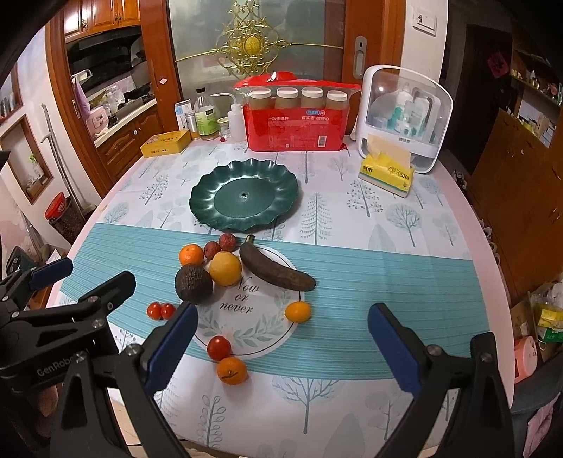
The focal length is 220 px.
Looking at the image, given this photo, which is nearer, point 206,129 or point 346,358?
point 346,358

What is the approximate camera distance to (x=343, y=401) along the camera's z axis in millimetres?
227

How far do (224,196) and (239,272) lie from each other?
0.218 m

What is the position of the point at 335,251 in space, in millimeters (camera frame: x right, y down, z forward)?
(96, 17, 380)

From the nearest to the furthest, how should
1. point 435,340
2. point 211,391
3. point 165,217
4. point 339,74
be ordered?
point 211,391
point 435,340
point 165,217
point 339,74

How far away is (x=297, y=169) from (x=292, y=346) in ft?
1.388

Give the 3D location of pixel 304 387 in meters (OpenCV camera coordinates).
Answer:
(0.031, 0.197, 0.245)

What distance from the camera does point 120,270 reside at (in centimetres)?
35.8

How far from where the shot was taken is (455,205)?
0.458 metres

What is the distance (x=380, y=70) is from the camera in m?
0.379

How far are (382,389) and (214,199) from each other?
488mm

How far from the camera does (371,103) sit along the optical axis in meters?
0.444

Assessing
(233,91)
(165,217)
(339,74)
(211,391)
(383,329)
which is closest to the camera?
(383,329)

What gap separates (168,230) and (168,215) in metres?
0.050

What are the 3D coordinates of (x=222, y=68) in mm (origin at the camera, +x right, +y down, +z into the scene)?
(-216, -621, 563)

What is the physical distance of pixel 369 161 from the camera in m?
0.478

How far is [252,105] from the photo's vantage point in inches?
18.29

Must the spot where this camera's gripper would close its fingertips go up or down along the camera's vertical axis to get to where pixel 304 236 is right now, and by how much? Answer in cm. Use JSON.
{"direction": "up", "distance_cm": 4.7}

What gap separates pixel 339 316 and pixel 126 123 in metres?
1.810

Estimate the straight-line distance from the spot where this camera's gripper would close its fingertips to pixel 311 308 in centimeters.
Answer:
20.4

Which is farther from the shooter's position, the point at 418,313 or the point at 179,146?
the point at 179,146

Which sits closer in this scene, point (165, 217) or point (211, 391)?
point (211, 391)

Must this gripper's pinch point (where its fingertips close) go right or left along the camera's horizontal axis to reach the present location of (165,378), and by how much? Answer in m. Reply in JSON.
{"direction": "left", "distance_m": 0.053}

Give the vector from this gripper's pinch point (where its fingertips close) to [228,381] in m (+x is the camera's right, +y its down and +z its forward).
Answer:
(-0.069, 0.141, 0.098)

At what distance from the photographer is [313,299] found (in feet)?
1.073

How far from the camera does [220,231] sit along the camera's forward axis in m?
0.413

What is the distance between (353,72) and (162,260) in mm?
767
